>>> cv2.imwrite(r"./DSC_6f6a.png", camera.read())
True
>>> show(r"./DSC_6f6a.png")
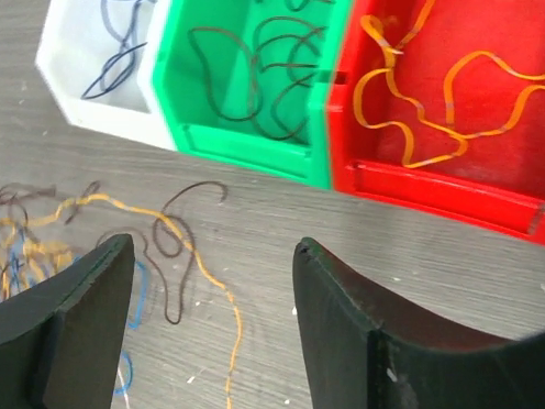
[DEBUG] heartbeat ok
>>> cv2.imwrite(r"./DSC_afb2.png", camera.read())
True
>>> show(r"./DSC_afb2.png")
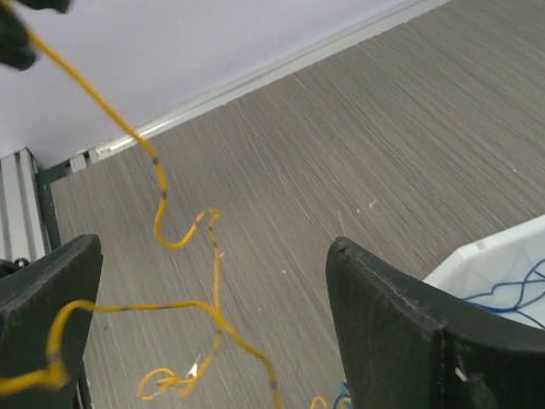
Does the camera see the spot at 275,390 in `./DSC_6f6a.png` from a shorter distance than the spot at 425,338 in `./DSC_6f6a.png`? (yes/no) no
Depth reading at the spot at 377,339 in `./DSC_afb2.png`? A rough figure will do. Around 0.11 m.
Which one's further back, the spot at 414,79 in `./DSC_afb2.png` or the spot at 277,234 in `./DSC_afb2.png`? The spot at 414,79 in `./DSC_afb2.png` lies farther out.
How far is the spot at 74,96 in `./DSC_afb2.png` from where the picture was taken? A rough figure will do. About 0.64 m.
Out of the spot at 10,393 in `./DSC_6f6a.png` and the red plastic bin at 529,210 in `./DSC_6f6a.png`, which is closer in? The spot at 10,393 in `./DSC_6f6a.png` is nearer the lens.
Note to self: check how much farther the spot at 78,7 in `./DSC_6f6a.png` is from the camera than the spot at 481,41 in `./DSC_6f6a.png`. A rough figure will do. Close to 0.07 m.
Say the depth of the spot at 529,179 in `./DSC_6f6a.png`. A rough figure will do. Roughly 0.28 m.
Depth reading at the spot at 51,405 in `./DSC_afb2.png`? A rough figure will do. I'd say 0.10 m.
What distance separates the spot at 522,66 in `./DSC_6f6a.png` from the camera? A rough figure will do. Looks like 0.28 m.
